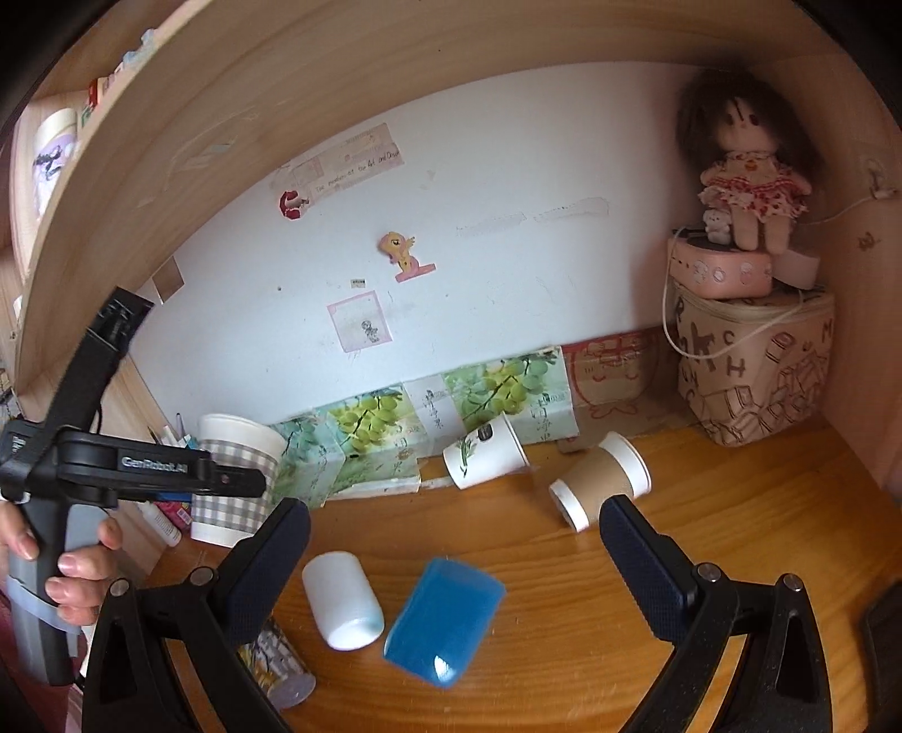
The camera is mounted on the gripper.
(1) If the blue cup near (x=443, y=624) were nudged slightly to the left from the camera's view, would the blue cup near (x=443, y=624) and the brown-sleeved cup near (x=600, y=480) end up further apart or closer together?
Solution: further apart
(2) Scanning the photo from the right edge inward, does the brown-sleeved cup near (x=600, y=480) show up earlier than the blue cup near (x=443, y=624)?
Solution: yes
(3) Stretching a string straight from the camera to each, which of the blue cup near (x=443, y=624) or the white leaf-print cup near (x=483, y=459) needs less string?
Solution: the blue cup
